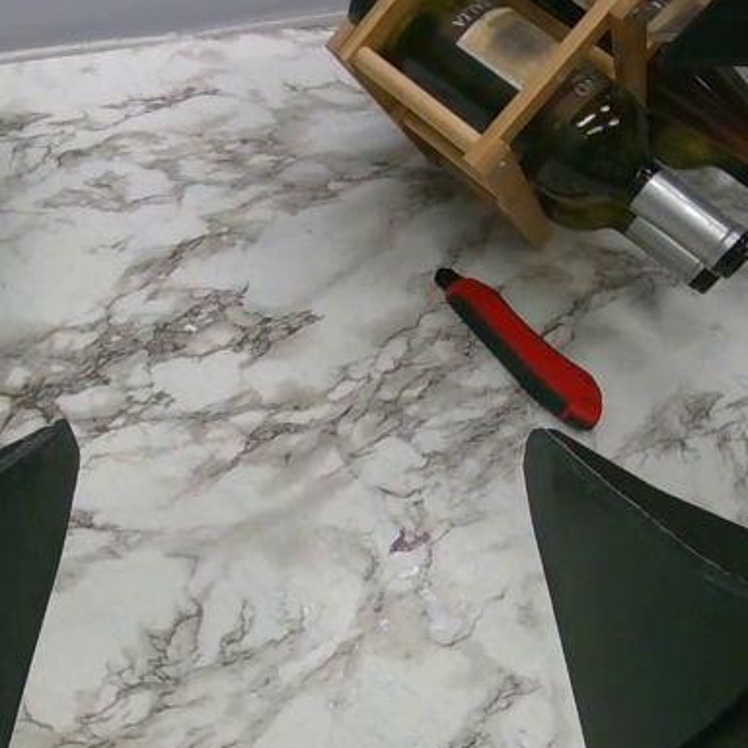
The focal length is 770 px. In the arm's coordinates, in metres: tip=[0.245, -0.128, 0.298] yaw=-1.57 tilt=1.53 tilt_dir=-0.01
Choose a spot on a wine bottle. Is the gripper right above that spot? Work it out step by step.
Wine bottle: at (458, 43)
Where the gripper would land: (210, 738)
Offset right in the image ≈ 0.103 m
Offset up in the image ≈ 0.349 m
Image right, in the arm's axes = (cos(yaw), sin(yaw)) = (cos(-1.57), sin(-1.57)) = (0.001, -1.000)
Image up, in the arm's axes = (-sin(yaw), cos(yaw)) = (1.000, 0.001)
Move = offset right × image right + offset up × image up = 0.103 × (0.001, -1.000) + 0.349 × (1.000, 0.001) = (0.349, -0.103) m
Target = tip + move = (0.245, -0.128) + (0.349, -0.103) = (0.594, -0.231) m
Distance to move = √(0.349² + (-0.103)²) = 0.364 m
Lined up (within 0.02 m)? 0.364 ≥ 0.02, so no
